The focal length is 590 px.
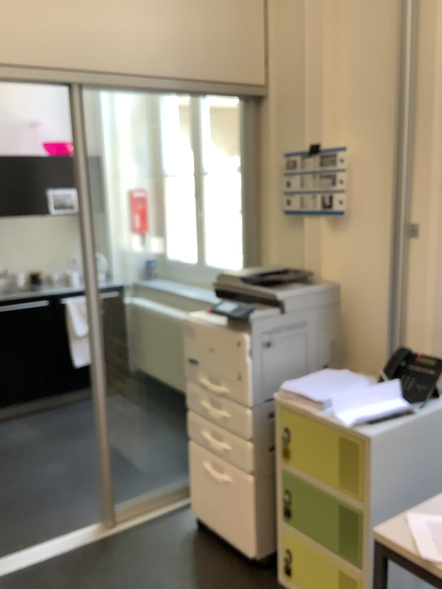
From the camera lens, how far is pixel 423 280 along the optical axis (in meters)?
2.35

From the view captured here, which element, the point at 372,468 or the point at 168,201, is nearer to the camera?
the point at 372,468

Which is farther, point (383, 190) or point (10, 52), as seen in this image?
point (383, 190)

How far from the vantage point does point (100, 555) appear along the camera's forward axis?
8.64 ft

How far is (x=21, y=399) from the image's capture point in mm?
4325

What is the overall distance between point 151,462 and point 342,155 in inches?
81.6

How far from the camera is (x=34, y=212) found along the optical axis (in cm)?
440

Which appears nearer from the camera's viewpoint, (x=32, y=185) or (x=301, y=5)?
(x=301, y=5)

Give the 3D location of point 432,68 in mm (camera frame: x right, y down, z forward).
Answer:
(787, -844, 2220)

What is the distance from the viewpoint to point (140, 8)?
2.56m

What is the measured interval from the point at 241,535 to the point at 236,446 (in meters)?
0.41

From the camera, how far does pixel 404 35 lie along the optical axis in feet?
7.39

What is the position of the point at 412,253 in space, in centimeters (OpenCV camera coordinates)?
(76, -16, 236)

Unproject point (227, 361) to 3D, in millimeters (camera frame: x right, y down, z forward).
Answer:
(29, 281, 2446)

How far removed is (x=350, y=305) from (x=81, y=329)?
246cm

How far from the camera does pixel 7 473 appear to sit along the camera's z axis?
3415 millimetres

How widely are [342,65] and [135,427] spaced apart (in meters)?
2.69

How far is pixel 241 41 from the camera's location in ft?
9.43

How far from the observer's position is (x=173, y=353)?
4.63 m

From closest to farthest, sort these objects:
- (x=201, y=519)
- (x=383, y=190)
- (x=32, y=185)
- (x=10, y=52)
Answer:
1. (x=10, y=52)
2. (x=383, y=190)
3. (x=201, y=519)
4. (x=32, y=185)

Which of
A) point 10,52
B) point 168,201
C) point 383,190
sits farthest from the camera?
point 168,201

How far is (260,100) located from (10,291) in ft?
7.88

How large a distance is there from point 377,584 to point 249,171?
211 cm
